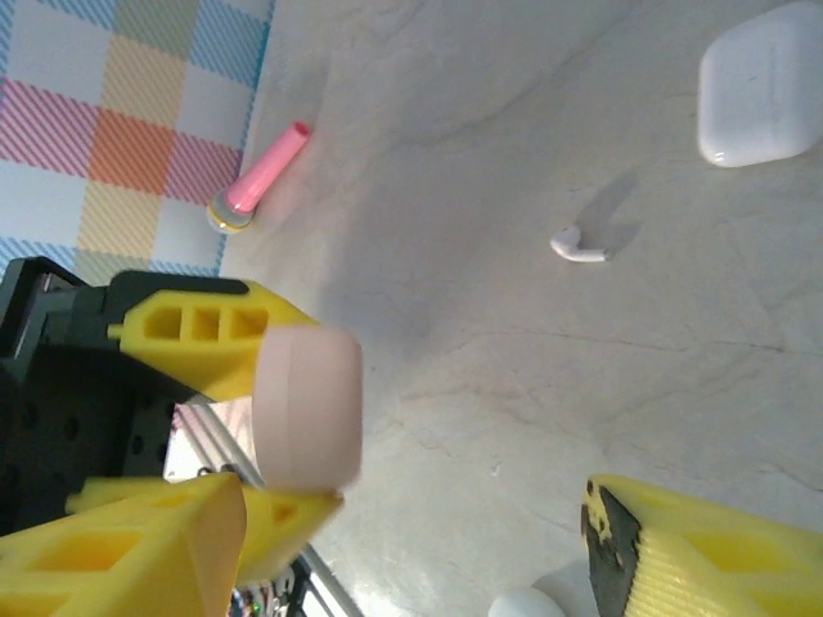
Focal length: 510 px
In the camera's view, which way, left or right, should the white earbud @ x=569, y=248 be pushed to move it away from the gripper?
Right.
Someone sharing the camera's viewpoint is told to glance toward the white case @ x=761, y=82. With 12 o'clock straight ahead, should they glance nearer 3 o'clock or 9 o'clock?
3 o'clock.
